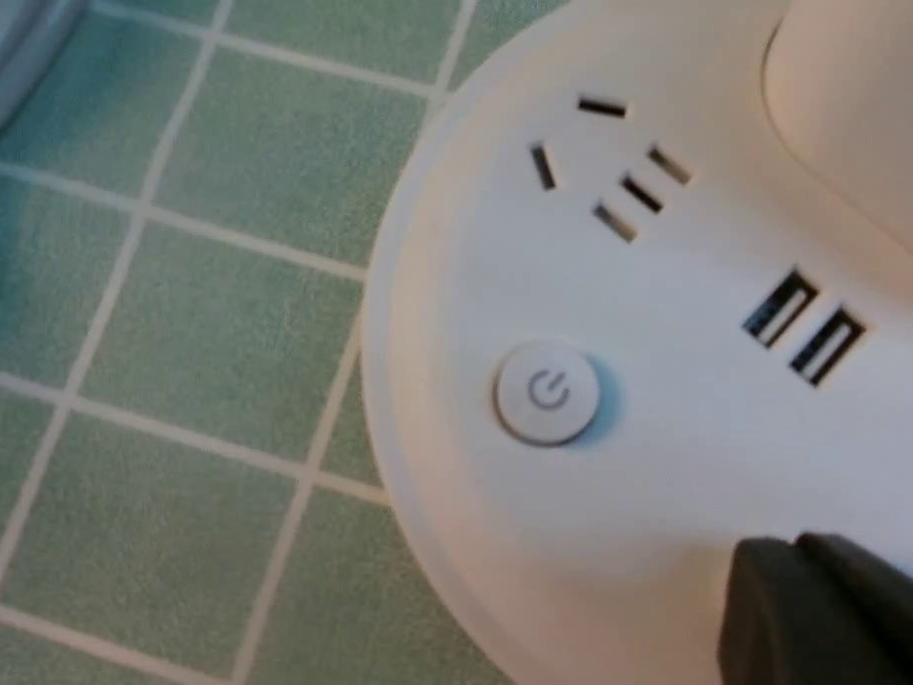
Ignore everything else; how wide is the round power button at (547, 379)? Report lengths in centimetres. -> The round power button at (547, 379): about 1.5 cm.
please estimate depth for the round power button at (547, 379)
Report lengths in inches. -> Its depth is about 5.2 in.
